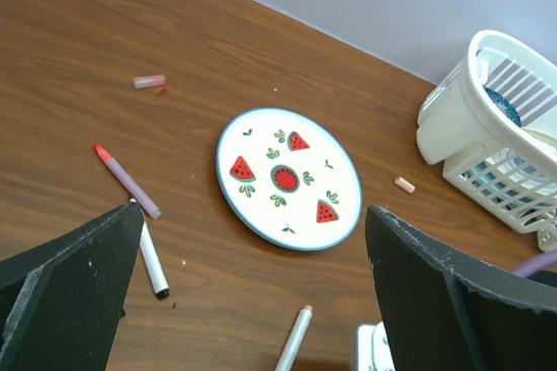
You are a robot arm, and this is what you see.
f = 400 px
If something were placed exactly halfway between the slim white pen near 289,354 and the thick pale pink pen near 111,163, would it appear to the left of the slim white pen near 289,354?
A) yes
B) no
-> A
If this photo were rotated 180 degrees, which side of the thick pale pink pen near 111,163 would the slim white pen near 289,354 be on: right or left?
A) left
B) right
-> A
